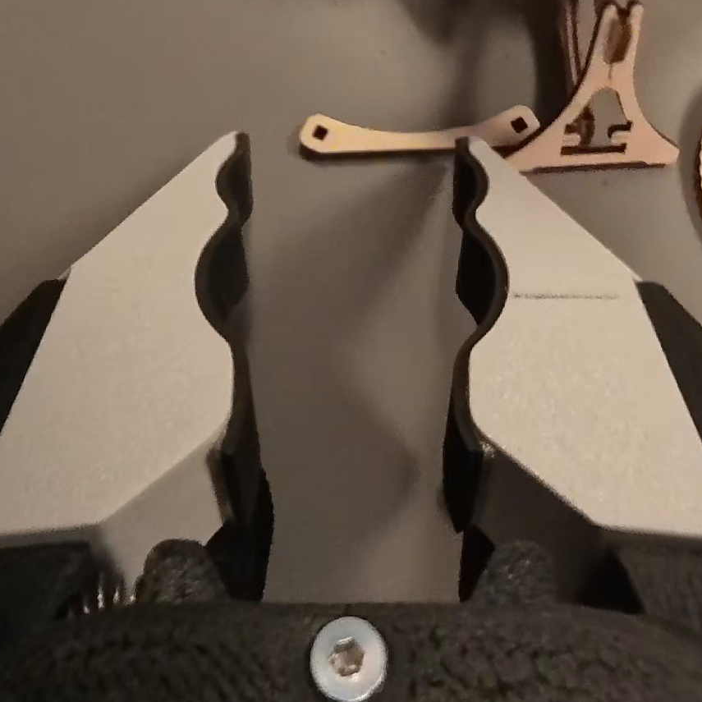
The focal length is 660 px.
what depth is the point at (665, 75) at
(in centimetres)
14.8

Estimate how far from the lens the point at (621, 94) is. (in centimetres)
13.0

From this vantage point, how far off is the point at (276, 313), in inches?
6.1

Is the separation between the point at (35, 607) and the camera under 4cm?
No.

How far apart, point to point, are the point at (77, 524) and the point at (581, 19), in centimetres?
14.9

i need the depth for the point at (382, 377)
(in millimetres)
155

